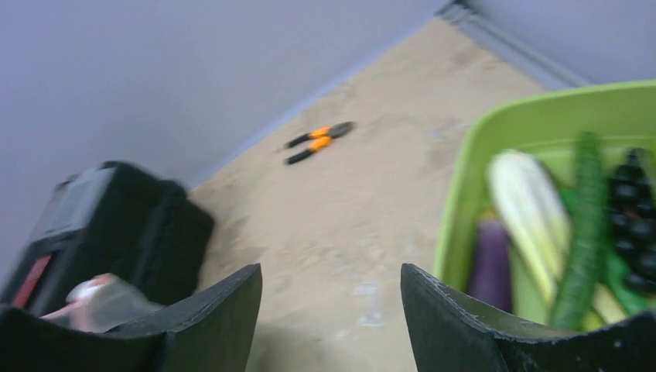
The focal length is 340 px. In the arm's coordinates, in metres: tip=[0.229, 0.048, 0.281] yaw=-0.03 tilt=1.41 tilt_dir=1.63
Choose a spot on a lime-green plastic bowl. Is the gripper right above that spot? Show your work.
Lime-green plastic bowl: at (536, 124)
Going straight down, the gripper lands at: (462, 368)
Offset right in the image ≈ 0.149 m
Offset up in the image ≈ 0.227 m
Image right, in the arm's axes = (cos(yaw), sin(yaw)) = (cos(-0.03), sin(-0.03)) = (1.000, -0.030)
Image up, in the arm's axes = (-sin(yaw), cos(yaw)) = (0.030, 1.000)
Move = offset right · image right + offset up · image up = 0.149 · (1.000, -0.030) + 0.227 · (0.030, 1.000) = (0.156, 0.223) m
Goal = tip + move = (0.229, 0.048) + (0.156, 0.223) = (0.385, 0.271) m
Distance to move = √(0.156² + 0.223²) = 0.272 m
Lined up (within 0.02 m)? 0.272 ≥ 0.02, so no
